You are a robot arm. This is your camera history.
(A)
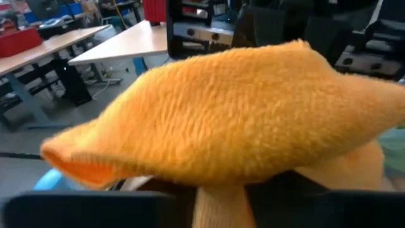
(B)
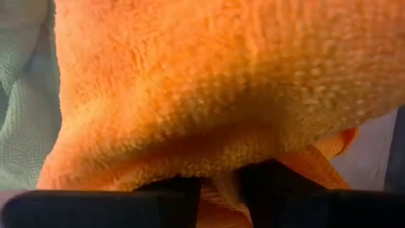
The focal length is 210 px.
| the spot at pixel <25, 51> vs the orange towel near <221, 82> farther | the spot at pixel <25, 51> |
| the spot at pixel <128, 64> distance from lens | 2.7 inches |
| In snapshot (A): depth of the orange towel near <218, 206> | 2.9 inches |
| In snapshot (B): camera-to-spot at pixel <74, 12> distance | 2.8 inches |
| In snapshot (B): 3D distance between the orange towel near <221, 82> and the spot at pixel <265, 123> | 0.9 inches |
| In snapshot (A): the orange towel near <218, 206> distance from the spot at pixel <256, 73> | 1.9 inches |
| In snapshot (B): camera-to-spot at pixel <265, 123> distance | 2.7 inches |
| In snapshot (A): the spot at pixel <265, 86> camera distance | 2.7 inches |
